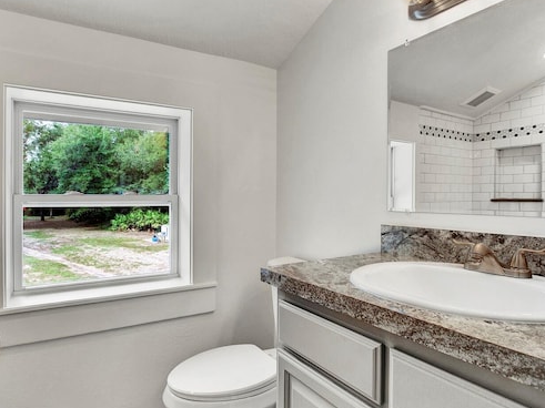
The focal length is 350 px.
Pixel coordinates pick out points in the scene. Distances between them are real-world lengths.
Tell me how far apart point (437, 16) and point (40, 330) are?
198 centimetres

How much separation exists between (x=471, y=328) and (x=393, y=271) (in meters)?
0.48

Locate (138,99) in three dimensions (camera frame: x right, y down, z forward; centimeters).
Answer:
(-64, -50, 162)

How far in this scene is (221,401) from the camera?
1.27 metres

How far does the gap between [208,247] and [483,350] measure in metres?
1.42

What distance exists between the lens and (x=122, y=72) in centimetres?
158

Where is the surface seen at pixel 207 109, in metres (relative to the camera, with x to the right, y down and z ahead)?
(-0.35, -0.49, 1.81)

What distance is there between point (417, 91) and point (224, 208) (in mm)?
1058

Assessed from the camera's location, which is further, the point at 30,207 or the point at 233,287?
the point at 233,287

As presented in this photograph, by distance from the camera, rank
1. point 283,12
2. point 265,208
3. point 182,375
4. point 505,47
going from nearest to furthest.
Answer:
1. point 505,47
2. point 182,375
3. point 283,12
4. point 265,208

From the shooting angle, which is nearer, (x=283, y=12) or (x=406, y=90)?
(x=406, y=90)

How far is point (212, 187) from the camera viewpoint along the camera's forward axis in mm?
1832

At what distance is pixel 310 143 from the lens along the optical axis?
71.5 inches

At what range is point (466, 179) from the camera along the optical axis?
4.08 feet

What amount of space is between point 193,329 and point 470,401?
1424mm

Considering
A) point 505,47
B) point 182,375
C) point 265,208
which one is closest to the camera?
point 505,47

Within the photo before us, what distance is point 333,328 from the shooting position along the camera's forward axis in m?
0.87

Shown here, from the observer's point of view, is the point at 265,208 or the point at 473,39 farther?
the point at 265,208

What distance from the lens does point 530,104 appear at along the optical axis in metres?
1.09

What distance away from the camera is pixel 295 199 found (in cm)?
192

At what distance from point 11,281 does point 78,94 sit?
89 cm

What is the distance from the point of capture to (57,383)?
4.75ft

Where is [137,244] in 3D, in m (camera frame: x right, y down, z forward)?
(-0.74, 0.22, 1.85)
